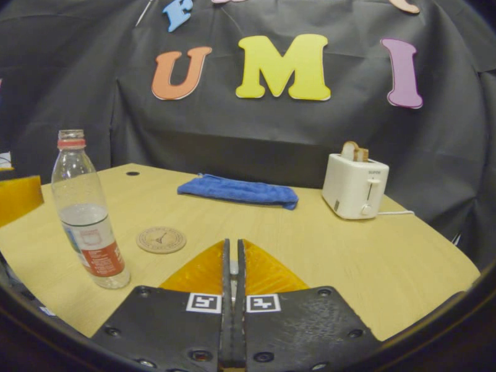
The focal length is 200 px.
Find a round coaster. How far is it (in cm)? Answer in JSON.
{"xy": [160, 239], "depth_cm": 33.1}
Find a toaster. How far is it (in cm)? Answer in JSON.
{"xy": [354, 186], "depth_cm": 43.6}
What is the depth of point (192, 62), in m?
0.869
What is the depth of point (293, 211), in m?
0.519
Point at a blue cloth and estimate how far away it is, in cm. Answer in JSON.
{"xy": [239, 191], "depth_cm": 58.9}
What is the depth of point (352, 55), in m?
0.548
